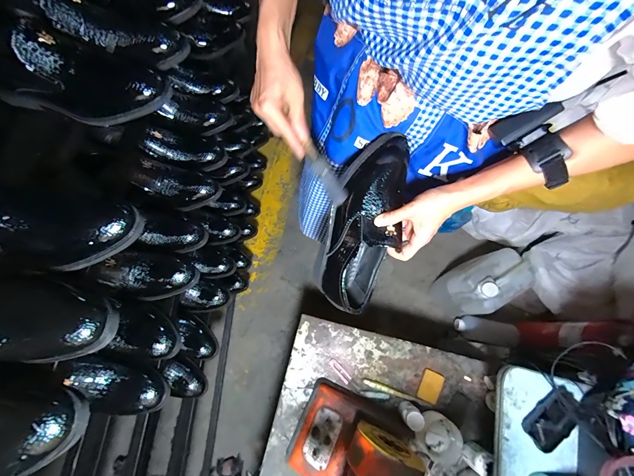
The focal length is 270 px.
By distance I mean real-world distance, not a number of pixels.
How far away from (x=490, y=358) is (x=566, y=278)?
546 mm

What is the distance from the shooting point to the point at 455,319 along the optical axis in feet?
3.514

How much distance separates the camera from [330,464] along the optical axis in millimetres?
565

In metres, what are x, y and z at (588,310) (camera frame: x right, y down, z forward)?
(0.965, 0.258, 0.955)

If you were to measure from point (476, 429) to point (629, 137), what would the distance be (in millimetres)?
718

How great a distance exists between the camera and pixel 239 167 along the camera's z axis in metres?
0.885

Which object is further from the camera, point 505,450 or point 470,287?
point 470,287

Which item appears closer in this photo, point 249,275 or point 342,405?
point 342,405

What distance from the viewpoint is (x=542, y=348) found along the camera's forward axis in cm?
83.4

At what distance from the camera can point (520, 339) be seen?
0.957m

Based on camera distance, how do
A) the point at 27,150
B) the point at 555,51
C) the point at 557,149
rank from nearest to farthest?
the point at 555,51 → the point at 557,149 → the point at 27,150

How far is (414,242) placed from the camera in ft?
1.240

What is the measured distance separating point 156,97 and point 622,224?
5.064ft

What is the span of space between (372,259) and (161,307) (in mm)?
468

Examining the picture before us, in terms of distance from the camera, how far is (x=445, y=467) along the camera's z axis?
0.613 metres

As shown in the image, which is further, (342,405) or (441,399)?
(441,399)

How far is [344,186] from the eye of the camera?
403 mm

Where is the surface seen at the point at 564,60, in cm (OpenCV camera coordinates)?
(17.4, -12.5, 18.8)

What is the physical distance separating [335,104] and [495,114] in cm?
23.8

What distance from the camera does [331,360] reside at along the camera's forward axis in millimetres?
705

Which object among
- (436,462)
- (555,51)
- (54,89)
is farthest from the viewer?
(436,462)

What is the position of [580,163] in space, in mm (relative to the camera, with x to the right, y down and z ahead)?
(286, -80, 291)

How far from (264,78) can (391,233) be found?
261mm
